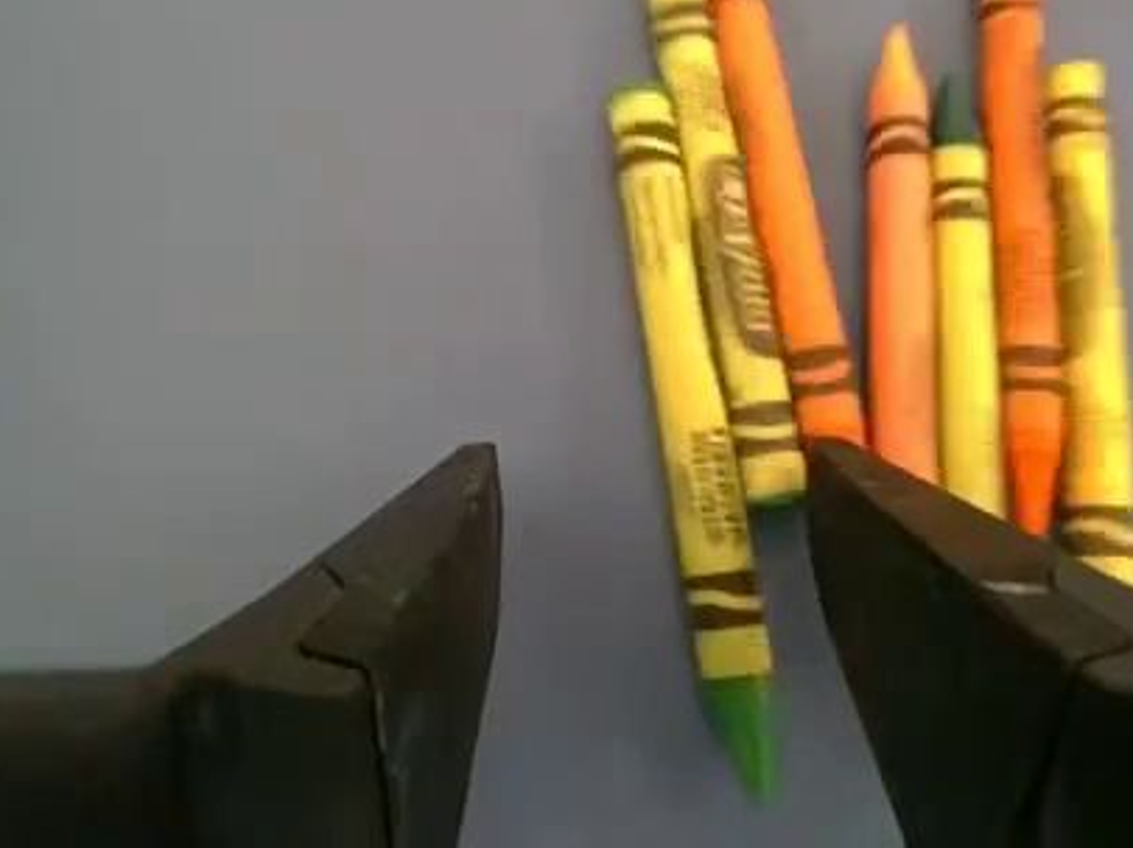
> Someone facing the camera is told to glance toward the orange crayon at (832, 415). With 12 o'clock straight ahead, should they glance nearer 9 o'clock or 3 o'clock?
9 o'clock
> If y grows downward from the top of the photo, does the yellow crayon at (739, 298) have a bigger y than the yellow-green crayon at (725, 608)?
No
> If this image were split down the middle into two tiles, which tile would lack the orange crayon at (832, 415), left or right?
Left
